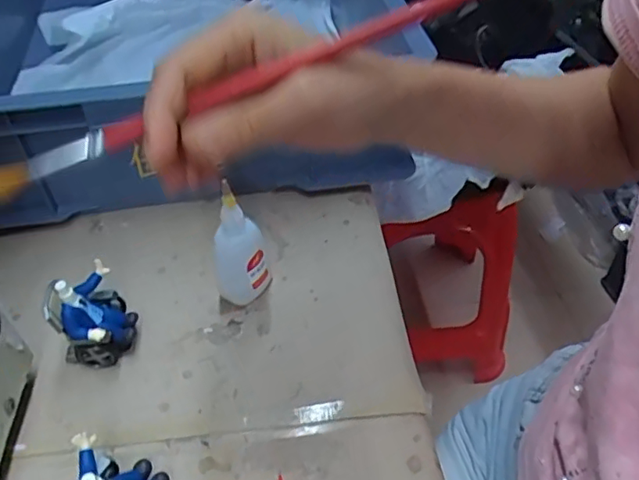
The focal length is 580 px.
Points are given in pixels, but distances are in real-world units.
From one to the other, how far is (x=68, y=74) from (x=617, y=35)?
563 millimetres

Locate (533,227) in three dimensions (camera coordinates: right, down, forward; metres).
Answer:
(0.545, -0.032, 1.480)

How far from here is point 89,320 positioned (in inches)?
14.92

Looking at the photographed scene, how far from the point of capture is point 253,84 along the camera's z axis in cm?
25.1

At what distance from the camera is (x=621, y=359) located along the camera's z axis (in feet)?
0.863

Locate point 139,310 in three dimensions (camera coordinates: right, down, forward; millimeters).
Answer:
(-134, 53, 428)

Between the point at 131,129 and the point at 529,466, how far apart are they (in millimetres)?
322

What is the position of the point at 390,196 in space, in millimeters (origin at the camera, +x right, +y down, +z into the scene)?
(85, -51, 697)

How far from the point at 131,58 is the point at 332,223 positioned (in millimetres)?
354

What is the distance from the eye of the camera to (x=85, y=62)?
2.171ft

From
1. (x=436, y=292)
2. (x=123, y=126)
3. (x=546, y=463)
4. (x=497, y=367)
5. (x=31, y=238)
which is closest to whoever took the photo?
(x=123, y=126)

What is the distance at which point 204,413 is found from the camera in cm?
36.7

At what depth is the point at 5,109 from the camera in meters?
0.415

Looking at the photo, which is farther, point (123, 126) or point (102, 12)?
point (102, 12)

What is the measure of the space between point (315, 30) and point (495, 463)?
55.5cm

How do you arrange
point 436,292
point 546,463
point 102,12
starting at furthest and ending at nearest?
point 436,292
point 102,12
point 546,463

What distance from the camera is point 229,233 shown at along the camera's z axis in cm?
40.2

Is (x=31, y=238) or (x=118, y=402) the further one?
(x=31, y=238)

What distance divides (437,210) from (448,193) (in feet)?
0.081

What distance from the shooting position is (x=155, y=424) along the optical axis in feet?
1.184

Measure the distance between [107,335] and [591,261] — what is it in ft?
4.413

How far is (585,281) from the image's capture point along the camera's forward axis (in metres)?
1.519

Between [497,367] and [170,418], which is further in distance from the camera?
[497,367]
